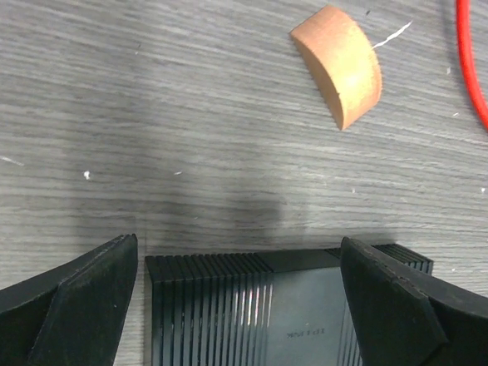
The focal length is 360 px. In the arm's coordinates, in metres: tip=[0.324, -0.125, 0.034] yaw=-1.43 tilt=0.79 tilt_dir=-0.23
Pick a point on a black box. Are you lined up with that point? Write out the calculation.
Black box: pixel (250, 338)
Going straight down, the gripper lands at: (223, 234)
Offset right in the image ≈ 0.004 m
Offset up in the image ≈ -0.041 m
Image right, in the arm's axes = (cos(yaw), sin(yaw)) = (cos(-1.43), sin(-1.43)) = (0.140, -0.990)
Image up, in the arm's axes = (-sin(yaw), cos(yaw)) = (0.990, 0.140)
Move = offset right × image right + offset up × image up = 0.004 × (0.140, -0.990) + (-0.041) × (0.990, 0.140) = (-0.040, -0.010) m
New position = tip + move = (0.324, -0.125) + (-0.040, -0.010) = (0.284, -0.135) m
Length of the move = √((-0.040)² + (-0.010)²) = 0.041 m
Lined up (within 0.02 m)? 0.041 ≥ 0.02, so no
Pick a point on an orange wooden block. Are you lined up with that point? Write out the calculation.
Orange wooden block: pixel (333, 45)
Going straight down, the gripper lands at: (223, 234)
Offset right in the image ≈ 0.045 m
Offset up in the image ≈ 0.084 m
Image right, in the arm's axes = (cos(yaw), sin(yaw)) = (cos(-1.43), sin(-1.43)) = (0.140, -0.990)
Image up, in the arm's axes = (-sin(yaw), cos(yaw)) = (0.990, 0.140)
Move = offset right × image right + offset up × image up = 0.045 × (0.140, -0.990) + 0.084 × (0.990, 0.140) = (0.089, -0.033) m
New position = tip + move = (0.324, -0.125) + (0.089, -0.033) = (0.413, -0.158) m
Length of the move = √(0.089² + (-0.033)²) = 0.095 m
Lined up (within 0.02 m)? 0.095 ≥ 0.02, so no
